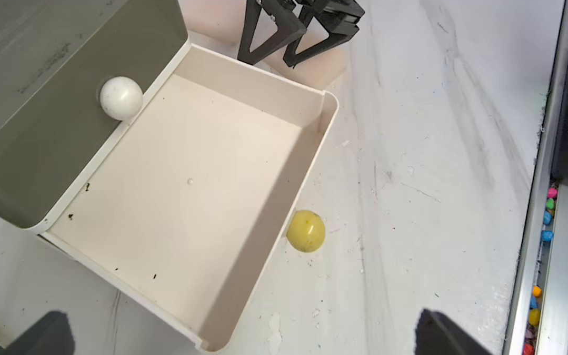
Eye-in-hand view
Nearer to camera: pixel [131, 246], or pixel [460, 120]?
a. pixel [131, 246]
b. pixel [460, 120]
a. pixel [131, 246]
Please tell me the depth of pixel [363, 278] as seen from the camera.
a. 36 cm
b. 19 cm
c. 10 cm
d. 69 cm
a. 36 cm
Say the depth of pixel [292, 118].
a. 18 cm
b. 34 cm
b. 34 cm
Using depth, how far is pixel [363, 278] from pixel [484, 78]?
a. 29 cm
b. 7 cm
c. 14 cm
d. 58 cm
a. 29 cm
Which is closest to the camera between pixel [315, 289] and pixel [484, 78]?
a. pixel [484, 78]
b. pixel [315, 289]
b. pixel [315, 289]
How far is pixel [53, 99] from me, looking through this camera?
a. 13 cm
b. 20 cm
b. 20 cm
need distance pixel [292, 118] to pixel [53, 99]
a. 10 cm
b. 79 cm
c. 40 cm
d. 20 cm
d. 20 cm
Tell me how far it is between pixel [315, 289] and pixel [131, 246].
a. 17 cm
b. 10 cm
a. 17 cm
